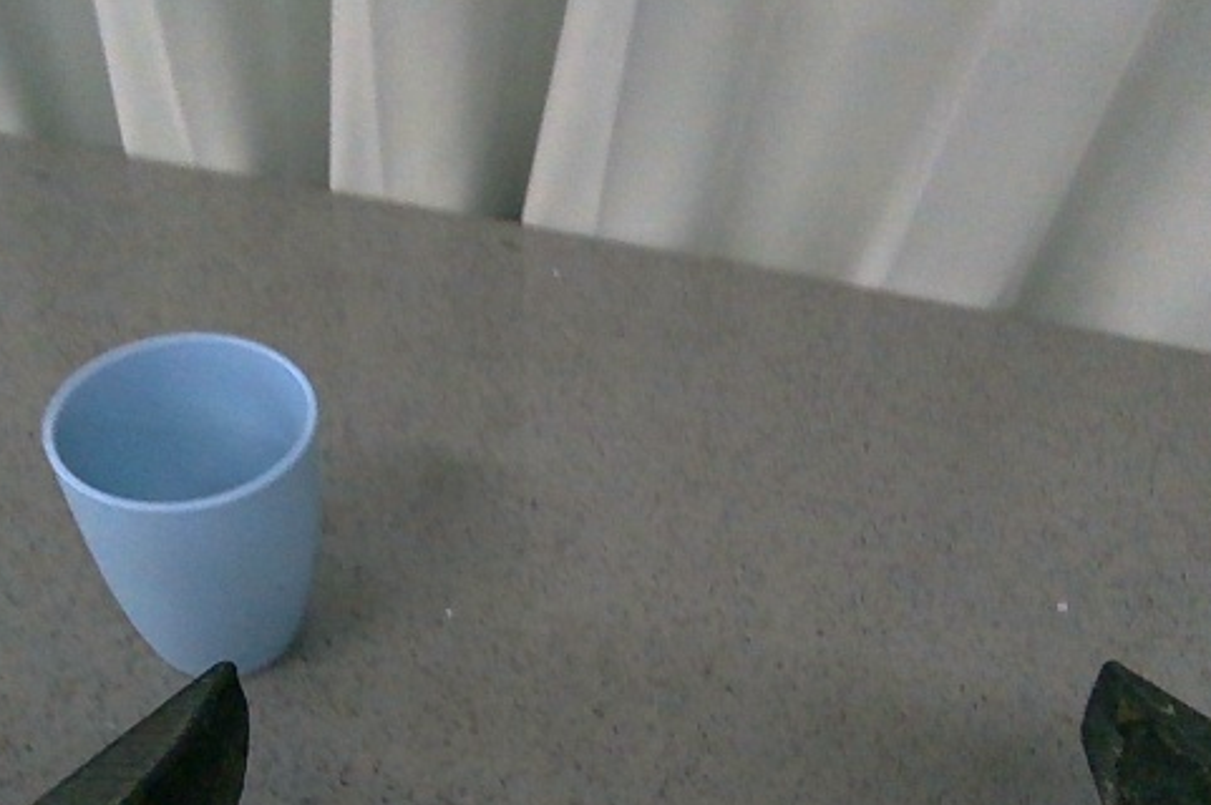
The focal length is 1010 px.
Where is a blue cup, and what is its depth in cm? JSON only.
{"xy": [180, 436], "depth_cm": 33.5}
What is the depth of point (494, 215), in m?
0.650
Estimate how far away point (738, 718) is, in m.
0.375
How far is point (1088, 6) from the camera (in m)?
0.486
